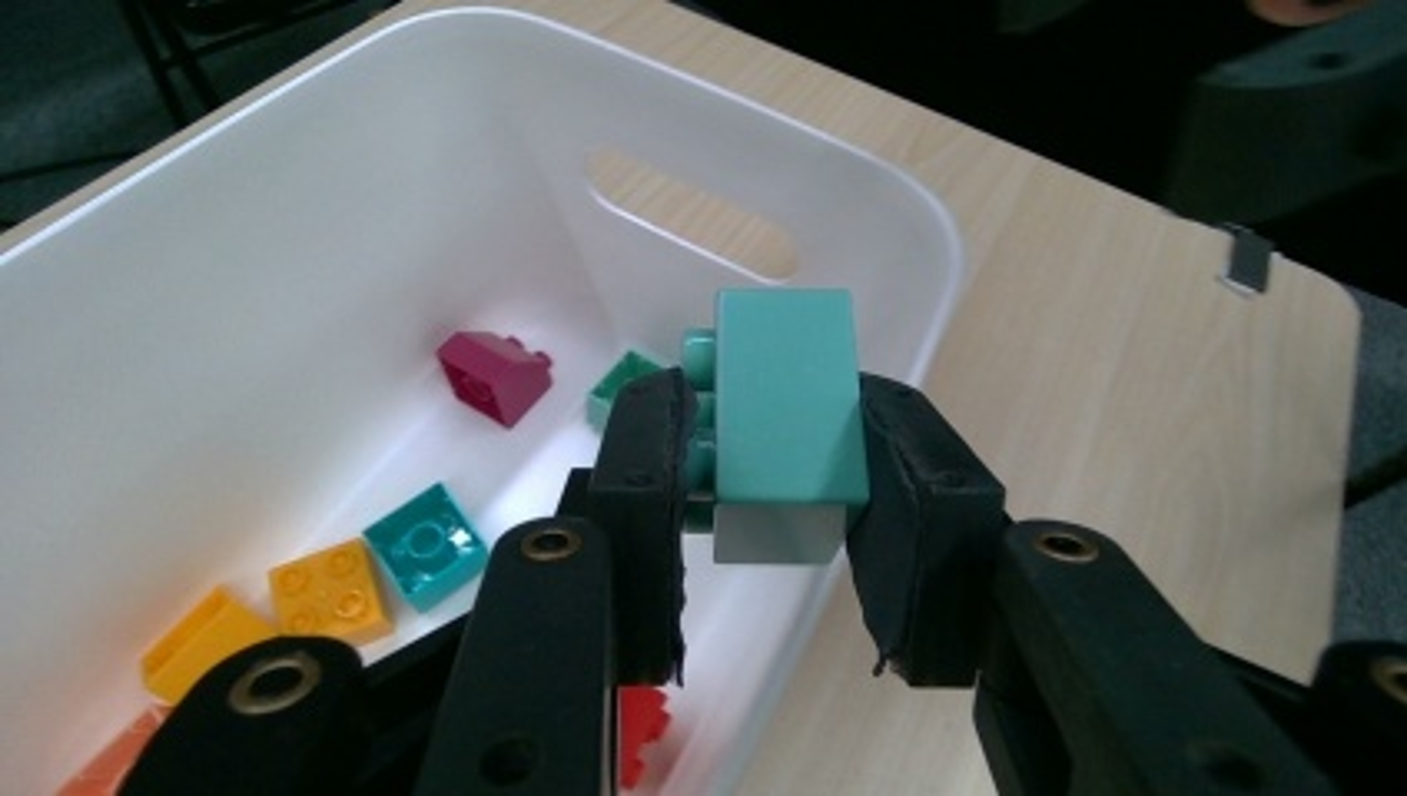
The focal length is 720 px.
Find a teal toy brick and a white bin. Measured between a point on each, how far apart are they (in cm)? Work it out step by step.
Teal toy brick: pixel (423, 538), depth ≈ 25.7 cm
White bin: pixel (379, 213), depth ≈ 23.9 cm
Difference across the image ≈ 11.2 cm
Depth difference = 25.7 − 23.9 = 1.8 cm
Distance = √(difference across the image² + depth difference²) = √(11.2² + 1.8²) = 11.3 cm
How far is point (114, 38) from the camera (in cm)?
143.7
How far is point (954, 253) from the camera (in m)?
0.18
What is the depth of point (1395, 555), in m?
1.02
